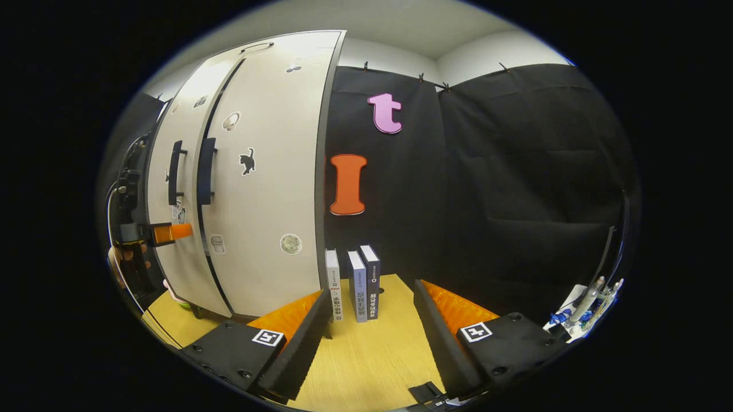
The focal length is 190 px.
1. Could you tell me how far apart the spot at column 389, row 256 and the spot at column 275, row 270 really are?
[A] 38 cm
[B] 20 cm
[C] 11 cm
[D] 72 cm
D
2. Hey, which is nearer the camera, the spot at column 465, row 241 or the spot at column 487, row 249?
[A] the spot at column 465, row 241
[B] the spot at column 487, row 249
B
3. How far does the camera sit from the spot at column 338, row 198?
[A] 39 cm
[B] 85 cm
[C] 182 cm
B
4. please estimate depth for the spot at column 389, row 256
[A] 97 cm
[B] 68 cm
A
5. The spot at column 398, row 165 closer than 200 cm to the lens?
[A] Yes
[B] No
A
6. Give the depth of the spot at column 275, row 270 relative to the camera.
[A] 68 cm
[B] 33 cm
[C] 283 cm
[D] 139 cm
B
